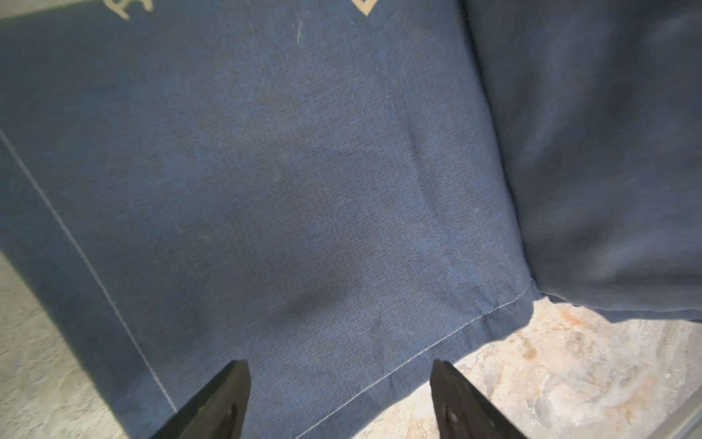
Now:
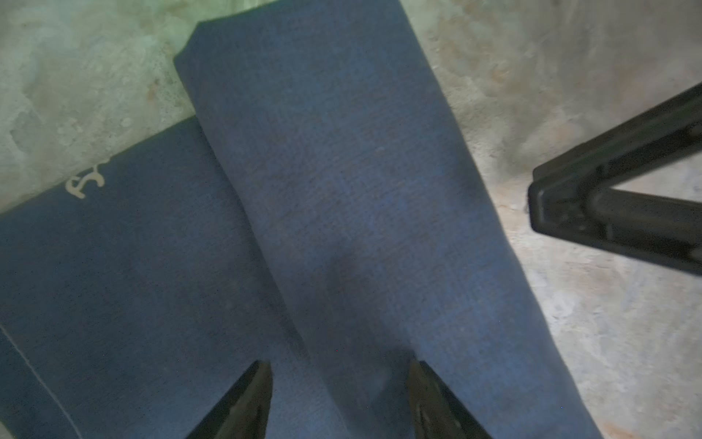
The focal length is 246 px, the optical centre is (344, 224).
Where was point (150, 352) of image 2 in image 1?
[189, 213]
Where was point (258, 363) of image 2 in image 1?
on the gripper
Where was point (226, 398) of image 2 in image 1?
on the gripper
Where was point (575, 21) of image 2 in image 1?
out of view
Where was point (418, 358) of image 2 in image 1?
moved
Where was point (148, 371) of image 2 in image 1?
[185, 233]
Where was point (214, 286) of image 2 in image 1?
[264, 152]
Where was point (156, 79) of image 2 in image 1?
out of view
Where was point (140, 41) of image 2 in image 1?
out of view
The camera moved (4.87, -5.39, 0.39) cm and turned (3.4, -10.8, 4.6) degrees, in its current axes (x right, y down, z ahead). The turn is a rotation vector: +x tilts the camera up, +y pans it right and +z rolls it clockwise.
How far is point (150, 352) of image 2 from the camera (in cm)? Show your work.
In image 1: (189, 213)
Lens distortion: small, but non-square pixels can throw off triangulation
Estimated depth ≈ 12.6 cm
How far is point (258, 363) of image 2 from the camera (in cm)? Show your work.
In image 1: it moves with the camera, so can't triangulate
Estimated depth ≈ 8.8 cm
